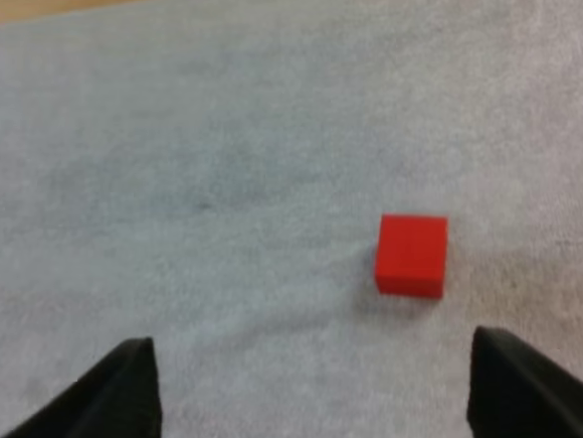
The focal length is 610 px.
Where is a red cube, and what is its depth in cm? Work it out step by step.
Pixel: (411, 255)
Edges: (408, 297), (414, 214)
Size in pixels = √((414 - 408)² + (297 - 214)²) = 83 px
True size ≈ 5.4 cm
Distance from the camera = focal length × true size / size in pixels = 610 × 5.4 / 83 = 39.7 cm
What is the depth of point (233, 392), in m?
0.395
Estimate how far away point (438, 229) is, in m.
0.362
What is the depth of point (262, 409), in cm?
38.8
